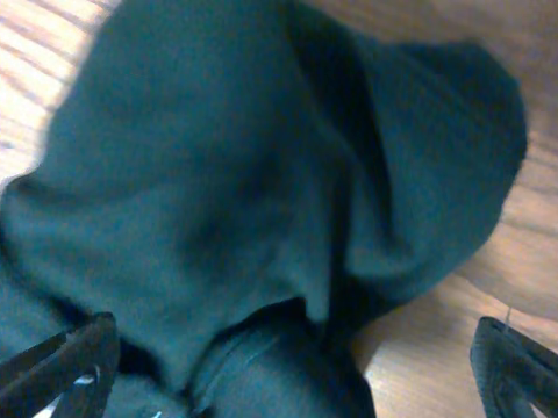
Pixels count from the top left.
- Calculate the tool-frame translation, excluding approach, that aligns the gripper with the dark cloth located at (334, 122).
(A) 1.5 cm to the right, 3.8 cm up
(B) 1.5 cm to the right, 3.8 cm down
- A
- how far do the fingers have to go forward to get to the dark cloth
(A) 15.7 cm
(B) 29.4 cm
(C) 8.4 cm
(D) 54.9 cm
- C
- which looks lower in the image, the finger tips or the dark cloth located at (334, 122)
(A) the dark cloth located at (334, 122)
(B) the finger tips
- B
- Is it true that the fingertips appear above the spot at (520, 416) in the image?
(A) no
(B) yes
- B
